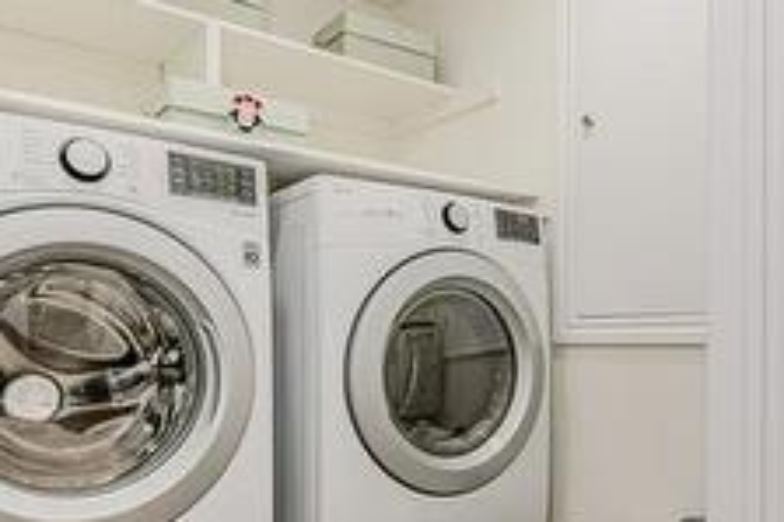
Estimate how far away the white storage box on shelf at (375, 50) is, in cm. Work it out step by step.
Edges: (317, 29), (439, 67)
Actual span ≈ 39.9 cm
Span in the image = √((439 - 317)² + (67 - 29)²) = 128 px
Focal length ≈ 690 px
Depth = focal length · actual span / span in the image = 690 · 39.9 / 128 = 215.1 cm
